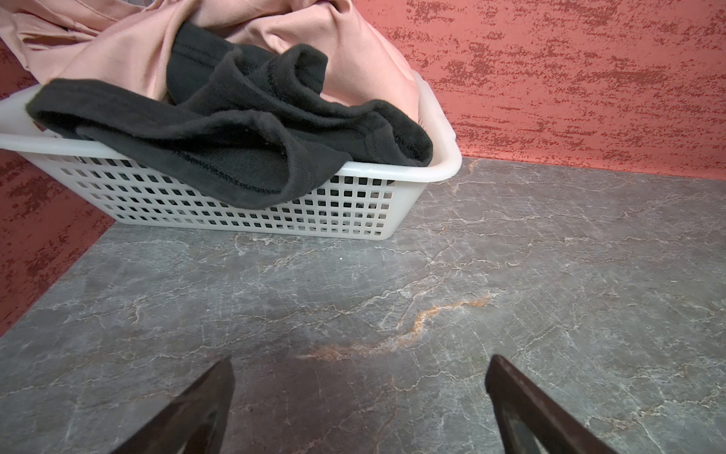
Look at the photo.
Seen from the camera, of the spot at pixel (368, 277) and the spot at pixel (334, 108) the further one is the spot at pixel (368, 277).
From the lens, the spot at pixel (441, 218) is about 12 inches away.
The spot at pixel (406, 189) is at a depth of 8 inches.
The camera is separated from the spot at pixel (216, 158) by 5 inches.
